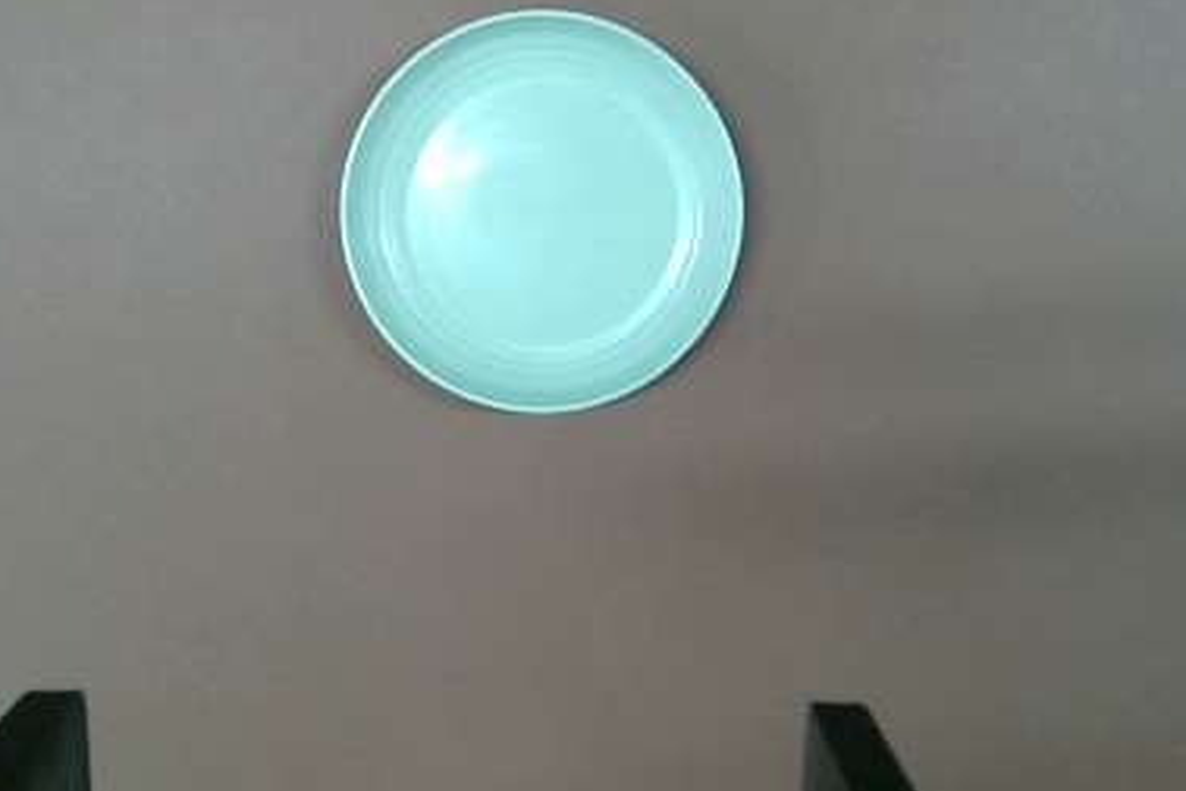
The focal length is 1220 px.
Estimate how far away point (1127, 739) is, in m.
0.644
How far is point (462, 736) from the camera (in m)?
0.649
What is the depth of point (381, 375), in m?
0.637
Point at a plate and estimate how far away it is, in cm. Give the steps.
Position in the image: (541, 177)
Opposite edges: (542, 10), (542, 412)
Size in the image = 412 - 10 = 402 px
Actual size ≈ 20.0 cm
Depth = focal length × actual size / size in the image = 1220 × 20.0 / 402 = 60.7 cm
